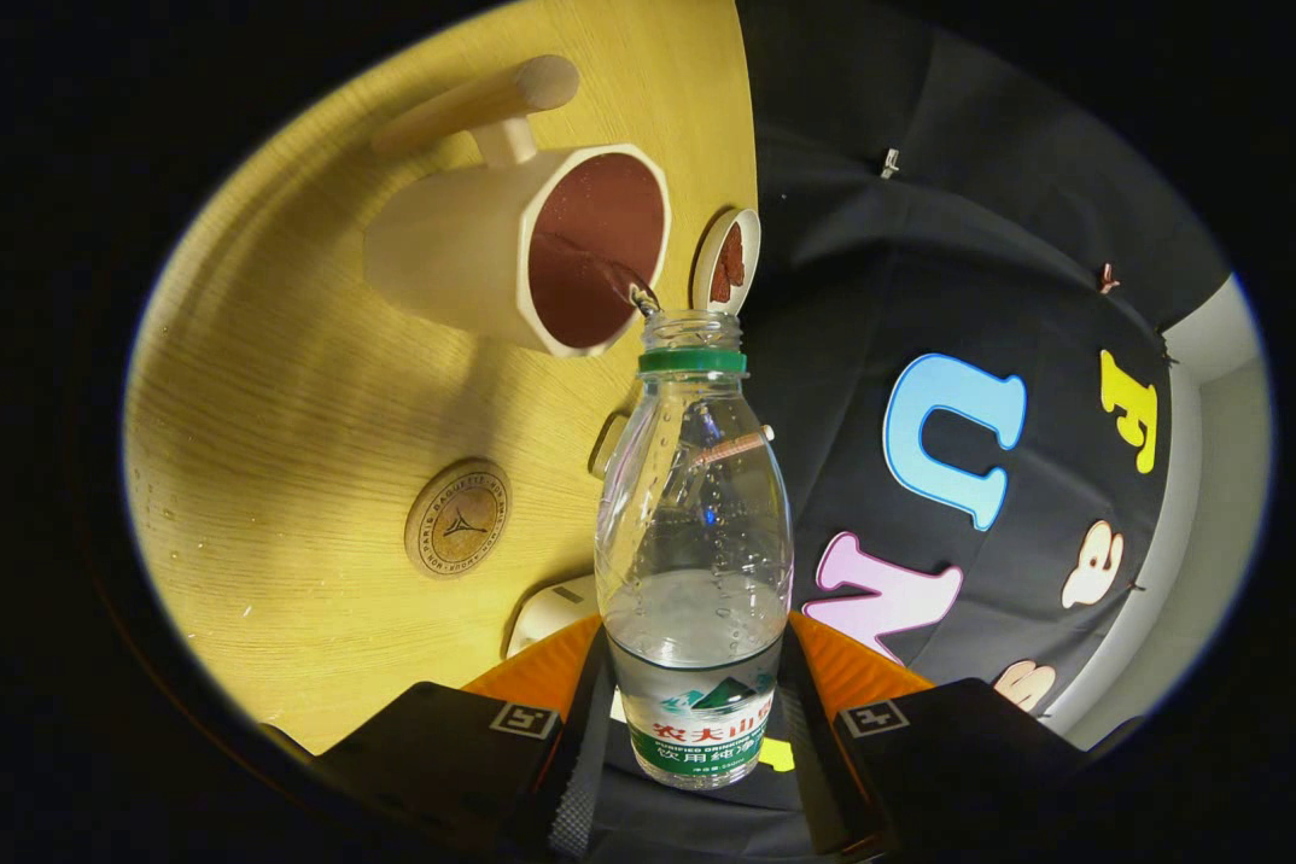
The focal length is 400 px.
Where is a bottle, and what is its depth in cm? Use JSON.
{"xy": [693, 535], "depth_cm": 9.7}
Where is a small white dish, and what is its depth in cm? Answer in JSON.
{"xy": [741, 215], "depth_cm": 42.5}
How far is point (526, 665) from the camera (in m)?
0.092
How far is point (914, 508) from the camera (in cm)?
60.3
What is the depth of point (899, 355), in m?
0.644
